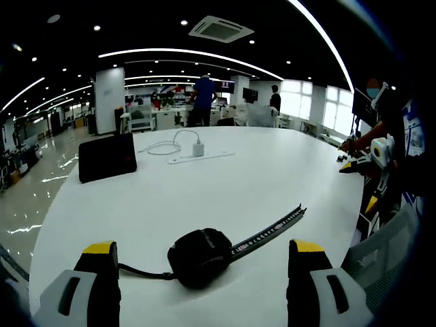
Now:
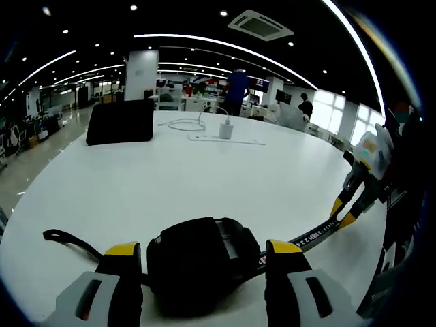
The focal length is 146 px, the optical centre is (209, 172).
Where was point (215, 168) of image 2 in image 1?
[195, 187]
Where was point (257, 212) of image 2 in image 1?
[232, 217]
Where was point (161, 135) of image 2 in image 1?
[143, 163]
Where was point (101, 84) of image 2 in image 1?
[71, 107]
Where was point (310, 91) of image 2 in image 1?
[276, 83]
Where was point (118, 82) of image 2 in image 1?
[87, 103]
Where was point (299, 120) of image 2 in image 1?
[268, 116]
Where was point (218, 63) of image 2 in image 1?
[182, 71]
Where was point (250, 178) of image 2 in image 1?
[224, 190]
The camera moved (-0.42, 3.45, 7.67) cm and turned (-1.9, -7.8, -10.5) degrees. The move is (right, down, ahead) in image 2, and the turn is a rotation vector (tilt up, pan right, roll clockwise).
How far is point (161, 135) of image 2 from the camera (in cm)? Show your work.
In image 1: (143, 163)
Lens distortion: too large to triangulate
Depth by eye ≈ 45.4 cm
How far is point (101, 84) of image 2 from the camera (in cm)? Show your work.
In image 1: (71, 107)
Lens distortion: too large to triangulate
Depth by eye ≈ 393.3 cm
